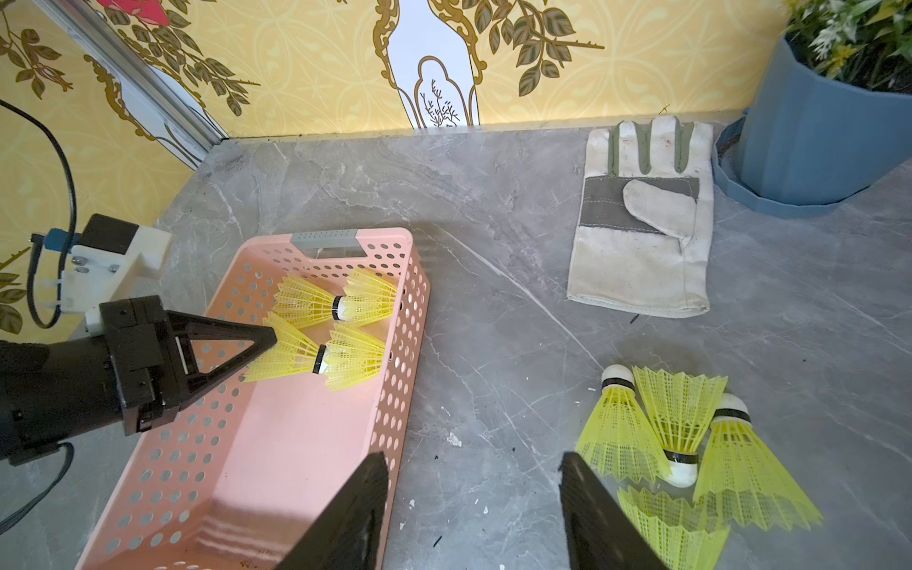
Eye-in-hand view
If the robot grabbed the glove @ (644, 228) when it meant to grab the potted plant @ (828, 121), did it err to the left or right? left
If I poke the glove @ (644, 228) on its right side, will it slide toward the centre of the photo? yes
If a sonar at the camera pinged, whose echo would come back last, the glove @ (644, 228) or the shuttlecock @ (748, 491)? the glove
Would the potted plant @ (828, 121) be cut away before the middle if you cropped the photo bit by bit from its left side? no
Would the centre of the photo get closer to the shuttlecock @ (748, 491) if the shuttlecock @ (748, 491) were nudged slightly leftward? yes
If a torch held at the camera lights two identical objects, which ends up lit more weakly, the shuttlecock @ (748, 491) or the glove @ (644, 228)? the glove
